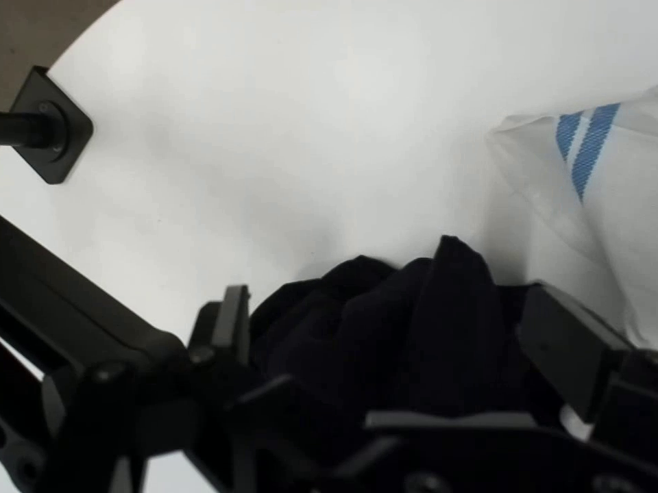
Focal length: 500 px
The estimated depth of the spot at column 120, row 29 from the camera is 17.1 inches.
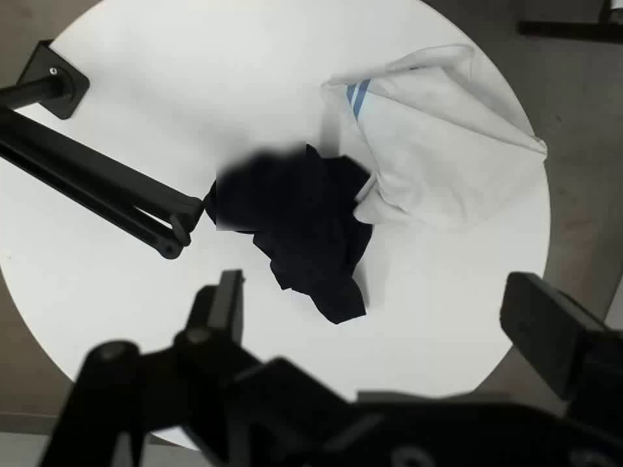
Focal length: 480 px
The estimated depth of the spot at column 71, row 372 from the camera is 35.7 inches.
